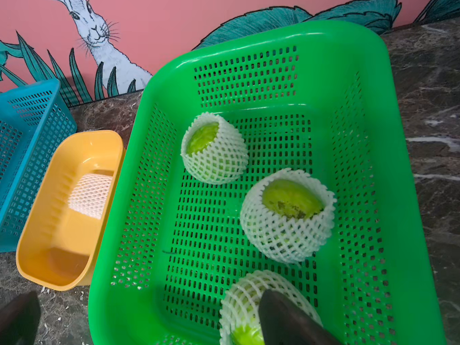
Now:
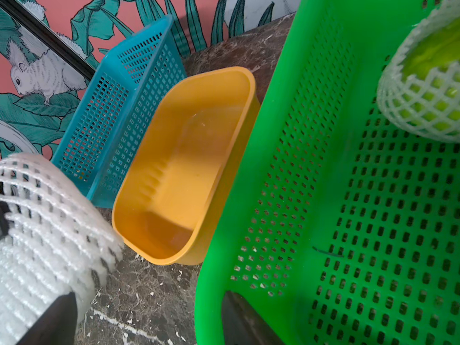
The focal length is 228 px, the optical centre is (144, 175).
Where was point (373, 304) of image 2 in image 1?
[194, 278]
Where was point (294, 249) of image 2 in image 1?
[152, 255]
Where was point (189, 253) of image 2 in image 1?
[87, 274]
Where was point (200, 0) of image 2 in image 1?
[82, 68]
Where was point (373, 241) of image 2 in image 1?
[189, 240]
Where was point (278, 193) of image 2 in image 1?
[137, 221]
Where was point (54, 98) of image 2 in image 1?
out of view
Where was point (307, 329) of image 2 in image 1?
[162, 304]
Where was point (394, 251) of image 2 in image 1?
[201, 245]
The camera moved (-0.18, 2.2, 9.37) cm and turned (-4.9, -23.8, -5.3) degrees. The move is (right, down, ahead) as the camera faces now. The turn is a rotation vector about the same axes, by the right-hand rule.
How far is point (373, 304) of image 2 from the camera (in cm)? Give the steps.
In image 1: (194, 278)
Lens distortion: small, but non-square pixels can throw off triangulation
Depth by eye ≈ 16.7 cm
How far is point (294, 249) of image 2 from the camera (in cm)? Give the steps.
In image 1: (152, 255)
Lens distortion: small, but non-square pixels can throw off triangulation
Depth by eye ≈ 20.2 cm
